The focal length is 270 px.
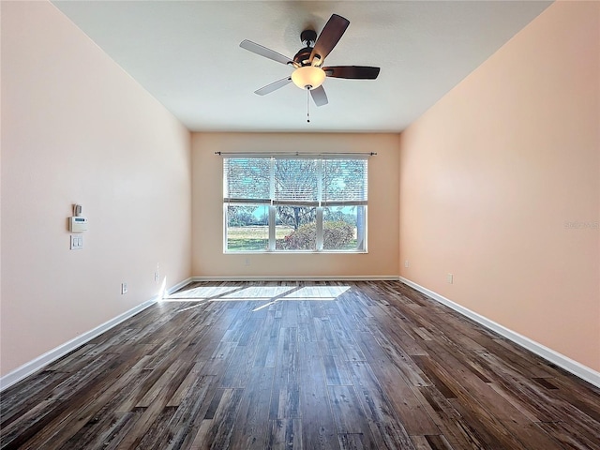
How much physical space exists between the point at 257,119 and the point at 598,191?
3.97 meters

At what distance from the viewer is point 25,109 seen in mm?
1881

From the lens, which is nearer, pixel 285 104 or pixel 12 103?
pixel 12 103

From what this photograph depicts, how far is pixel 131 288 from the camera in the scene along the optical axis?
3.15 m

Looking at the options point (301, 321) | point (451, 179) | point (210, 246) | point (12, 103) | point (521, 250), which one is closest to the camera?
point (12, 103)

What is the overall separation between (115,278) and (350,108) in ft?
11.9

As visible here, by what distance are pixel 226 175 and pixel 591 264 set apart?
4.77 metres

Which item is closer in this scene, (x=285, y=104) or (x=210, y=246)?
(x=285, y=104)

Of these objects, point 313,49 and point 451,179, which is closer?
point 313,49

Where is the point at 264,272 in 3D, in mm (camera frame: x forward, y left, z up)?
(5051, 652, -878)

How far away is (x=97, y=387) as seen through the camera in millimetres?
1771

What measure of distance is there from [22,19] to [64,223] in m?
1.44

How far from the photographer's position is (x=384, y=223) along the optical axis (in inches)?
201

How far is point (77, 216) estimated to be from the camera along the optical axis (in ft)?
7.65

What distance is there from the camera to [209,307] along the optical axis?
3.49 meters

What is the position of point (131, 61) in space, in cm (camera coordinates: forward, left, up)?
(279, 172, 168)

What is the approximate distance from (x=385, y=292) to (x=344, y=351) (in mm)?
2120

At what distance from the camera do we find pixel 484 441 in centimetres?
134

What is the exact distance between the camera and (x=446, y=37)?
8.01ft

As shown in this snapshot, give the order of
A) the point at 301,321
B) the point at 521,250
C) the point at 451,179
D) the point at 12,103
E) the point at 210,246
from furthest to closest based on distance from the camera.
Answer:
the point at 210,246, the point at 451,179, the point at 301,321, the point at 521,250, the point at 12,103

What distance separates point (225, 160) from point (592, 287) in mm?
4902

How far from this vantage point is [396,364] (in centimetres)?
207

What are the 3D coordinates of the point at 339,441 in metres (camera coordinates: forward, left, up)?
(1.33, -0.20, -1.06)
